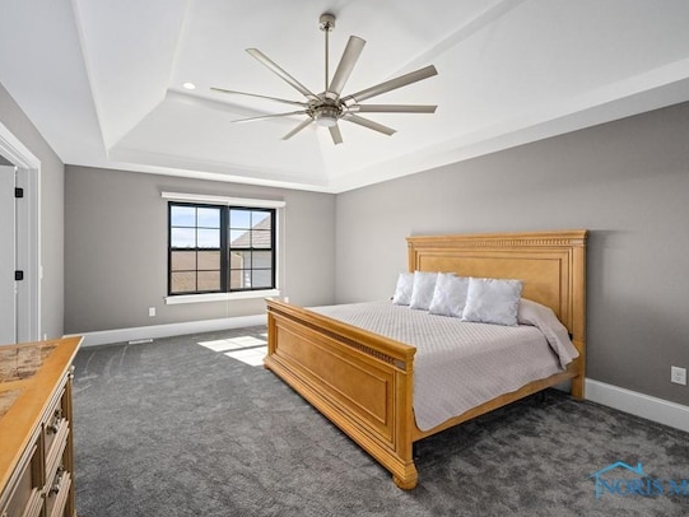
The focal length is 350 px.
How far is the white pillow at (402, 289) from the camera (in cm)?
397.5
